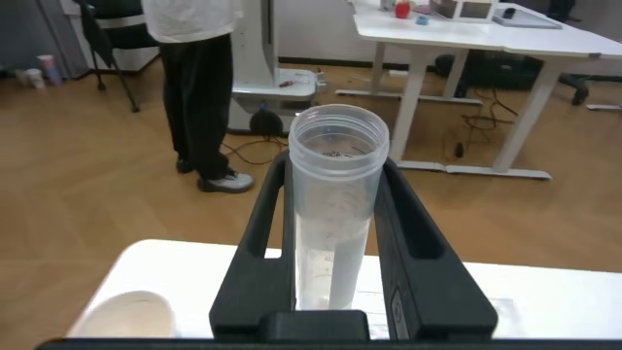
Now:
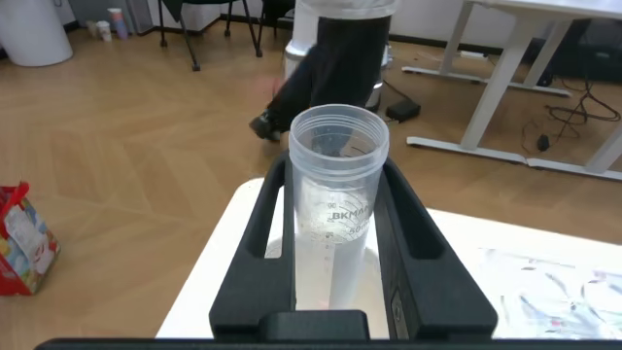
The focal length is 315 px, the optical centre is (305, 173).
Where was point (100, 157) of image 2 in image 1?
[36, 211]
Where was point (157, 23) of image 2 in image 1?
[92, 66]
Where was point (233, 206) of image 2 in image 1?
[112, 270]
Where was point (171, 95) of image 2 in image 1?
[110, 140]
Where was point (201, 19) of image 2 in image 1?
[139, 59]
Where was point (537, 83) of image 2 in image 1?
[454, 95]
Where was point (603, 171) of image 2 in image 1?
[506, 170]
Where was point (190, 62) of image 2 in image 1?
[128, 104]
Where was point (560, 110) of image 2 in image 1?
[475, 118]
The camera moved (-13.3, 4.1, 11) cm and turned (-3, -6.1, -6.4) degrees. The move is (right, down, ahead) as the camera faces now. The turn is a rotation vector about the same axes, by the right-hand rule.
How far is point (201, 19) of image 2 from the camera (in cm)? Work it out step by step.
Match in image 1: (139, 59)
Lens distortion: small
Without the rotation = (139, 59) rotated by (3, 6.1, 6.4) degrees = (191, 30)
Parallax in y = 30 − 19 = 11 px
Pixels from centre = 30 − 173 = -143 px
Depth = (focal length × move down − pixels from centre × move ahead) ÷ parallax = (315 × 4.1 − (-143) × 11) ÷ 11 = (1291.5 − (-1573)) ÷ 11 = 2864.5 ÷ 11 = 260.4 cm
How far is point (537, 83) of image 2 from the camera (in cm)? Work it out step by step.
Match in image 1: (454, 95)
Lens distortion: small
Without the rotation = (454, 95) rotated by (3, 6.1, 6.4) degrees = (509, 92)
Parallax in x = 509 − 537 = -28 px
Pixels from centre = 509 − 305 = 204 px
Depth = (focal length × move right − pixels from centre × move ahead) ÷ parallax = (315 × (-13.3) − 204 × 11) ÷ (-28) = (-4189.5 − 2244) ÷ (-28) = -6433.5 ÷ (-28) = 229.8 cm
